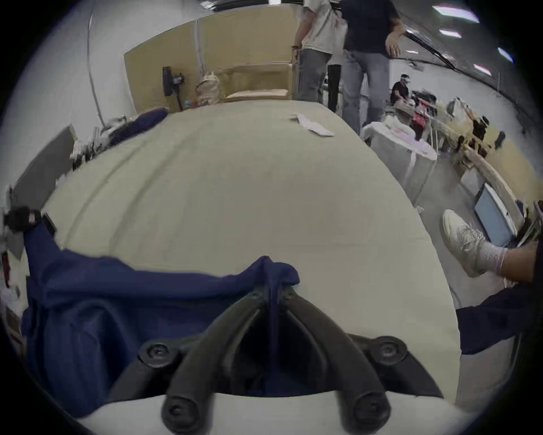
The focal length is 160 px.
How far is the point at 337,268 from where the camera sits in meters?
0.123

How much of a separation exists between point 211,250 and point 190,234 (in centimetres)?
3.1

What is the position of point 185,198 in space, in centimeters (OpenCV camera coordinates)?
(-10.6, -2.4, 18.1)

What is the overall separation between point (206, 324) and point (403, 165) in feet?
2.060

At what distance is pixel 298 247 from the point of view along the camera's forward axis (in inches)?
5.41

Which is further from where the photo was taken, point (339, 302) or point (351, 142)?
point (351, 142)

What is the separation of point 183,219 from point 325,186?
0.560ft

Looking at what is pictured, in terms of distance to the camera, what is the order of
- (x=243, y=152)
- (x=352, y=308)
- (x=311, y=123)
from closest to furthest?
(x=352, y=308) < (x=243, y=152) < (x=311, y=123)

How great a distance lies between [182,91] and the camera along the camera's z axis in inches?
48.05

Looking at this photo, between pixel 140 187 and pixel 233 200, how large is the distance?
17.9 cm

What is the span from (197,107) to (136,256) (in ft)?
5.311

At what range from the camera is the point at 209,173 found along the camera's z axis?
0.700 ft

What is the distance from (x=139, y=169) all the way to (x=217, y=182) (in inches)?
8.28

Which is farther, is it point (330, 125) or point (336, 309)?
point (330, 125)

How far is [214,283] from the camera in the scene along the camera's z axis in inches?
4.34

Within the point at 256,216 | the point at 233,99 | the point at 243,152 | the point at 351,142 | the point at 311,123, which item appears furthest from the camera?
the point at 233,99

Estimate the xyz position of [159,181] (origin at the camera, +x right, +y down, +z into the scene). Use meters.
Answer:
(-0.175, -0.056, 0.208)

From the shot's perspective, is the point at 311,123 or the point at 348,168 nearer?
the point at 348,168

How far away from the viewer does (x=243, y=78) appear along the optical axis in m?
1.149

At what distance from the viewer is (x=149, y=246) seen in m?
0.136

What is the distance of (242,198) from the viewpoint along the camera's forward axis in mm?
178

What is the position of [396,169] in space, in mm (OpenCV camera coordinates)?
(438, -168, 436)

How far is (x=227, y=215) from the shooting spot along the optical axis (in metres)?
0.162
